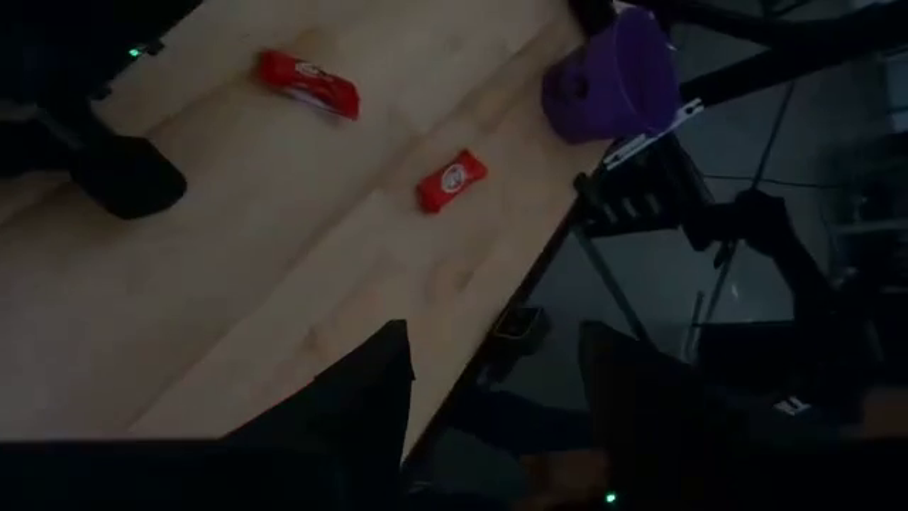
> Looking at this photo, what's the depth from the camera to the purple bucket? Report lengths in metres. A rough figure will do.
approximately 0.51 metres
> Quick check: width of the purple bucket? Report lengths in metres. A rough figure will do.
approximately 0.16 metres
